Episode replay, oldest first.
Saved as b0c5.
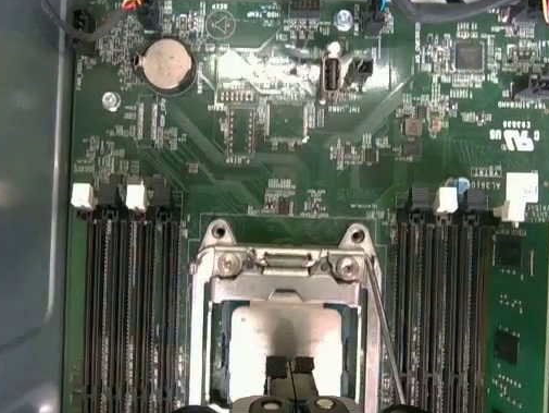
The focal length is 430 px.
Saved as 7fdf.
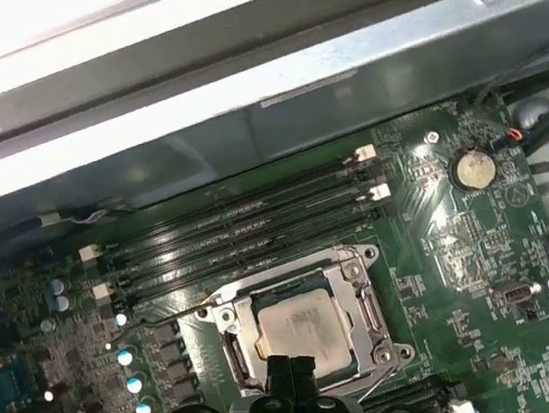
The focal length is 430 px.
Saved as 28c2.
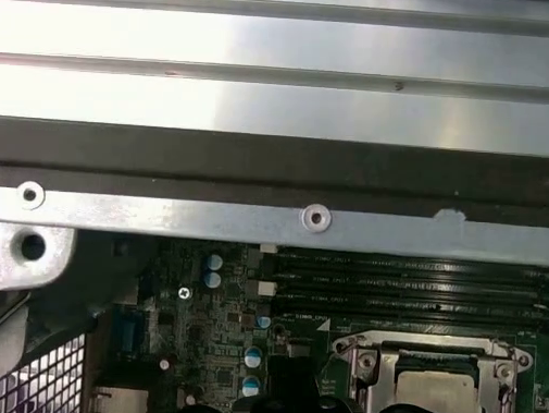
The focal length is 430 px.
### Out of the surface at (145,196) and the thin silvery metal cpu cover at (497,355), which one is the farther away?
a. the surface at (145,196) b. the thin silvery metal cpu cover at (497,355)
b.

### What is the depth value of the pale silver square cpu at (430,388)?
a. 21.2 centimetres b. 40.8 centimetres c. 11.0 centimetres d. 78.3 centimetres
a.

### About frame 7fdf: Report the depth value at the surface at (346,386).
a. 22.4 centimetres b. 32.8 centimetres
a.

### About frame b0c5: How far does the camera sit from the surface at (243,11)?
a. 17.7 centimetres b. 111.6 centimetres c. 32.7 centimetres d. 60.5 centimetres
a.

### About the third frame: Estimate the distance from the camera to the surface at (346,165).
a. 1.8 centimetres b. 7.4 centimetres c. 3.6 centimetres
b.

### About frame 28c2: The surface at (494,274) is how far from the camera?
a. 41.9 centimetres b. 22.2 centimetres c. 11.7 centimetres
b.

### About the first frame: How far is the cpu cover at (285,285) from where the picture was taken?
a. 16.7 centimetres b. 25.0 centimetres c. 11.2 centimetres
a.

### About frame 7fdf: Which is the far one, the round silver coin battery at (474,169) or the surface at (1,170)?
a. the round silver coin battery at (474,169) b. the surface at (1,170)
a.

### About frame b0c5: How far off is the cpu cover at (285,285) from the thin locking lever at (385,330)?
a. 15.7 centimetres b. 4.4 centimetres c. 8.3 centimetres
b.

